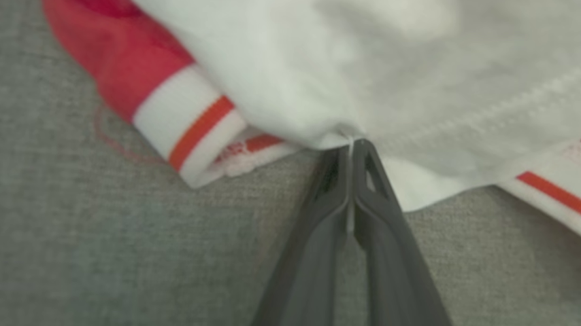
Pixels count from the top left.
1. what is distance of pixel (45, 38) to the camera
~0.078 m
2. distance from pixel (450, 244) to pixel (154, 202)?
~0.074 m
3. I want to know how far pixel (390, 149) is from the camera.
~0.093 m
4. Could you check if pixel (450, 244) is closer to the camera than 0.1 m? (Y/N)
Y
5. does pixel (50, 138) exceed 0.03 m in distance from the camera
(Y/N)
Y
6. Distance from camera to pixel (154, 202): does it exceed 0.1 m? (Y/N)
N
